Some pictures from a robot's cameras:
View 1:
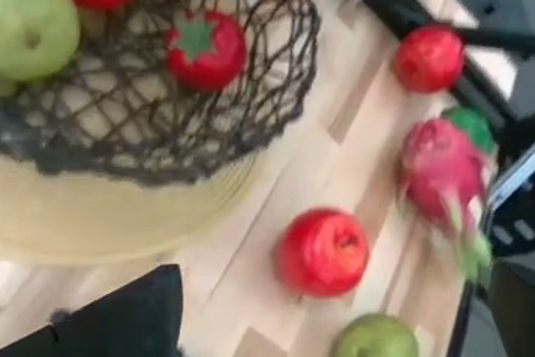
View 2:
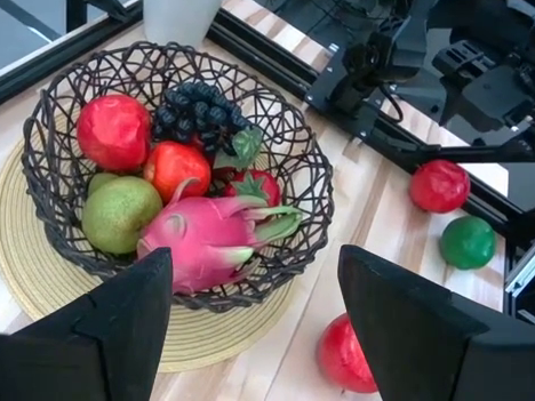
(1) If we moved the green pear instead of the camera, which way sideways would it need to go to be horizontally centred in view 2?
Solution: right
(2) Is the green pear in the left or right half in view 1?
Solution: left
